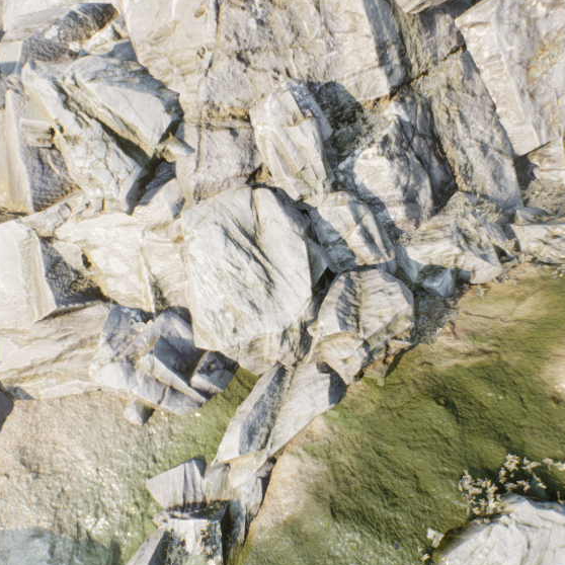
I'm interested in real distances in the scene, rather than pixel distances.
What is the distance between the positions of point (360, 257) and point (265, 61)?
8.27 metres

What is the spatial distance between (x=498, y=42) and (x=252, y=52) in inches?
375

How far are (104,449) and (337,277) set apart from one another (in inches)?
420

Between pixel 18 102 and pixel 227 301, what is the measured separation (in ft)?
38.2

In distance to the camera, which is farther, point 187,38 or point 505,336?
point 187,38

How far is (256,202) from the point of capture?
12.2 meters

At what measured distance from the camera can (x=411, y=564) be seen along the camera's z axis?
7857mm

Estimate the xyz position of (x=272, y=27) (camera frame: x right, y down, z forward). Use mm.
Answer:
(-365, -9627, 11883)

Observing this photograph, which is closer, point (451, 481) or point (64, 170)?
point (451, 481)

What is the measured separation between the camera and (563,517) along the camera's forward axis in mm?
7426

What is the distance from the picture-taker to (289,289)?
11383 millimetres

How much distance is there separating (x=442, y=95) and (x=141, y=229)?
527 inches

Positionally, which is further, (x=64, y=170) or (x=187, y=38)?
(x=64, y=170)

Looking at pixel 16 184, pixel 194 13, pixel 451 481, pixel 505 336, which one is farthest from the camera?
pixel 16 184

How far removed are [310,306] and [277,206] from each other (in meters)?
3.84

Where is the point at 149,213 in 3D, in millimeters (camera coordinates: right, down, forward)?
(-5251, -2758, 12664)

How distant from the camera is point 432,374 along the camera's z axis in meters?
10.8

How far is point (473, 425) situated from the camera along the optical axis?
370 inches

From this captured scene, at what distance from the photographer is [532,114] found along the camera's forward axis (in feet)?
43.2

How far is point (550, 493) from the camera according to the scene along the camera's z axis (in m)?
7.98

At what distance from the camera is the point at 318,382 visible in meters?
11.5

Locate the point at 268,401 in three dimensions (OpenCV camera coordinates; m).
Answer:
(-0.49, 4.19, 11.63)

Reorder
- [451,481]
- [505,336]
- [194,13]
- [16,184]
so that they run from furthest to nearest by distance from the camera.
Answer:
[16,184], [194,13], [505,336], [451,481]
